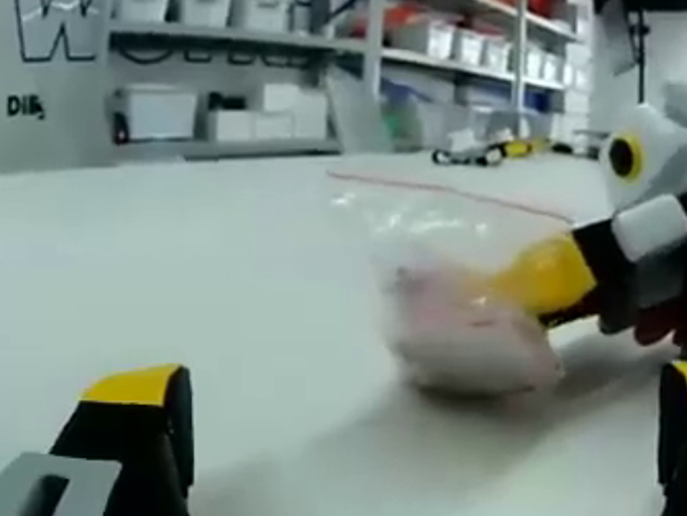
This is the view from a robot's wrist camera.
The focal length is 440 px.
What's the extra depth of the white table seen at (x=67, y=285) beyond the spot at pixel (x=636, y=250) in centimeters?

12 cm

What's the extra depth of the spot at pixel (x=506, y=120) beyond the spot at pixel (x=302, y=58) in centimeters?

45 cm

What's the extra depth of the spot at pixel (x=285, y=60) beyond the spot at pixel (x=599, y=401) in centimeters?

266 cm

How far does the camera sit from the spot at pixel (x=52, y=137) in centimeters?

212 cm

What is the depth value of the spot at pixel (x=67, y=89) in centimeters?

209 cm

